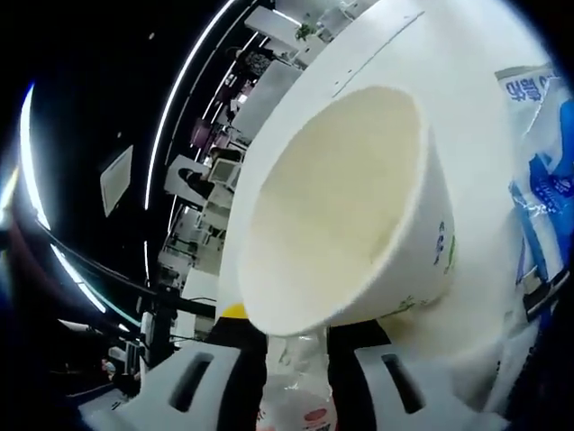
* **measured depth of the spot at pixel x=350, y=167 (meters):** 0.062
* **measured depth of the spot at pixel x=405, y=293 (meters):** 0.033
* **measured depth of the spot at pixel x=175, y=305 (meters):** 0.367
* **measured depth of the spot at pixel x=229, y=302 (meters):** 0.312
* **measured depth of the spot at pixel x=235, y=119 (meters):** 0.896
